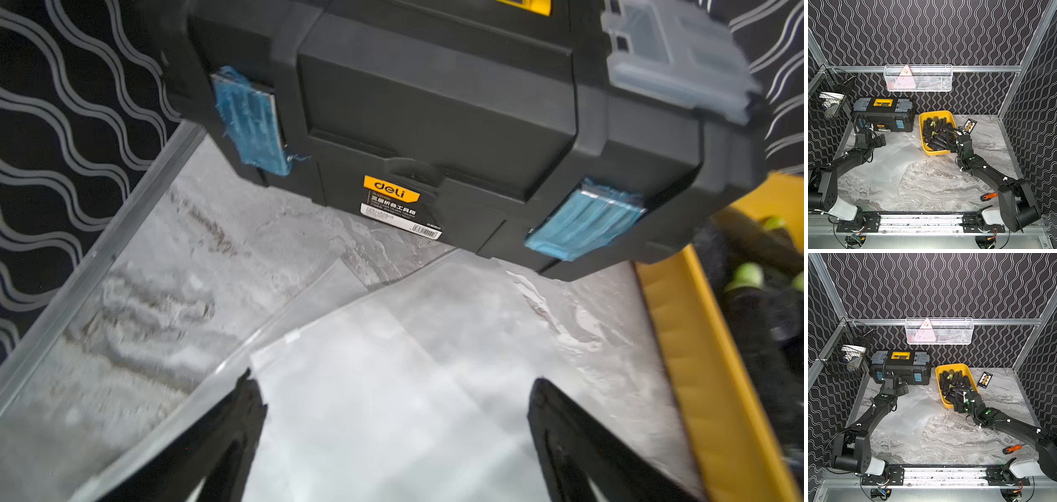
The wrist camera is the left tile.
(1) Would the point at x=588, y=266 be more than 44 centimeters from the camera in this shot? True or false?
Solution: false
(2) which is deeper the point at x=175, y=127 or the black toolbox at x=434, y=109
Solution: point at x=175, y=127
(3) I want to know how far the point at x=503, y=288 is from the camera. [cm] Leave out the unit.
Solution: 28.7
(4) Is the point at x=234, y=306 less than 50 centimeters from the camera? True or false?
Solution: true
